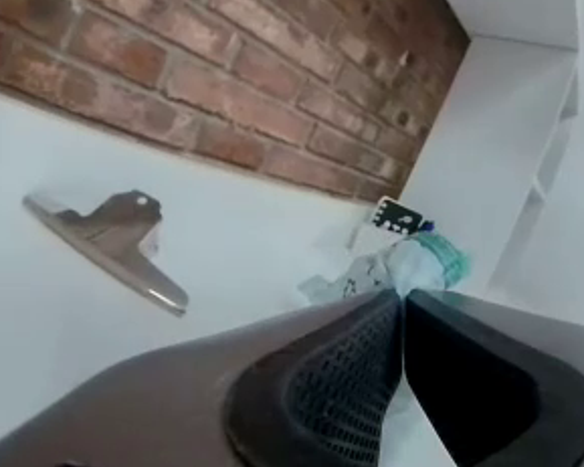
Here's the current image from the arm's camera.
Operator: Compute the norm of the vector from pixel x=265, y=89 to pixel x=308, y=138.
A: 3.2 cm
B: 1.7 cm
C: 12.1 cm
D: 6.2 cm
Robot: C
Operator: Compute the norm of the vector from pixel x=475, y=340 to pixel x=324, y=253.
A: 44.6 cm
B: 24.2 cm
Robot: A
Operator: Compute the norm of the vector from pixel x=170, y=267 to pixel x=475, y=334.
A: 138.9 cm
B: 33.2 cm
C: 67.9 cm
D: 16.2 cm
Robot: B
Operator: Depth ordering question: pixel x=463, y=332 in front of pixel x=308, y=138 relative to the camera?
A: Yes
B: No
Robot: A
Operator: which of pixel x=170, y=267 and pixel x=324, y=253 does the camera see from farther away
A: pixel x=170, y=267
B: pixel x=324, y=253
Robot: B
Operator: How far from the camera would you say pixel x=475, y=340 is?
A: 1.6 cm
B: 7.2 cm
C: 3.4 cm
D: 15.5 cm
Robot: B
